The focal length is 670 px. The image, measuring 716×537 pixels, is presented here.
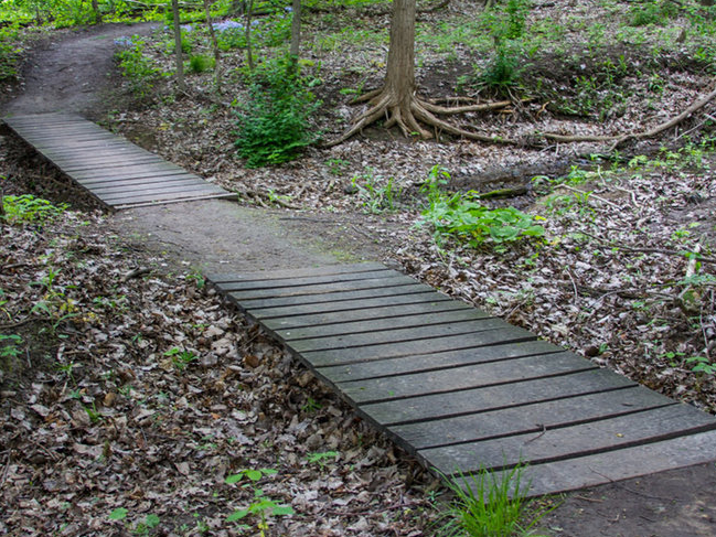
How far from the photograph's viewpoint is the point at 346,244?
295 inches

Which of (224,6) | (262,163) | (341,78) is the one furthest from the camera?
(224,6)

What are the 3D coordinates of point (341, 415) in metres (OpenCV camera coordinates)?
(-0.11, 1.00, 4.62)

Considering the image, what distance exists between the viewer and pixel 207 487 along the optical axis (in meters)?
3.98

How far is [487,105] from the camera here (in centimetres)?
1282

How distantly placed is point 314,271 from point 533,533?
390 cm

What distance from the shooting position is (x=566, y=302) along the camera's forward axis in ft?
19.6

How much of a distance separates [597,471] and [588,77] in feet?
38.9

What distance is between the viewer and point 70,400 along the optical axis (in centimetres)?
454

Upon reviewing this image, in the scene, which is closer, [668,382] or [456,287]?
[668,382]

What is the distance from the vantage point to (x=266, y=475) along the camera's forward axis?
4.07 m

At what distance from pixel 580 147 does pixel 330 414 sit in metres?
8.83

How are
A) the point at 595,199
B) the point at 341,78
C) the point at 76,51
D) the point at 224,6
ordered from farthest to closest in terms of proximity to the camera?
the point at 224,6
the point at 76,51
the point at 341,78
the point at 595,199

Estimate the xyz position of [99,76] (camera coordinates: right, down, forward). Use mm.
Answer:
(-5711, -4249, 14902)

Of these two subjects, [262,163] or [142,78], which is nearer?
[262,163]

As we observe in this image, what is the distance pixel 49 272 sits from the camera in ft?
18.6

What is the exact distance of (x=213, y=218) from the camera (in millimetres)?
8097

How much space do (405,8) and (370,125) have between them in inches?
82.9

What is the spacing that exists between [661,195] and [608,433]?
5.91 meters

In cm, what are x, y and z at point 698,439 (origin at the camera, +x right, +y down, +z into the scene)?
(193, 97, 381)

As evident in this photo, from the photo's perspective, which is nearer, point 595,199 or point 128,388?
point 128,388

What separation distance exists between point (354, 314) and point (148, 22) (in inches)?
685

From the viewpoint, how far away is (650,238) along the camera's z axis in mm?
7169
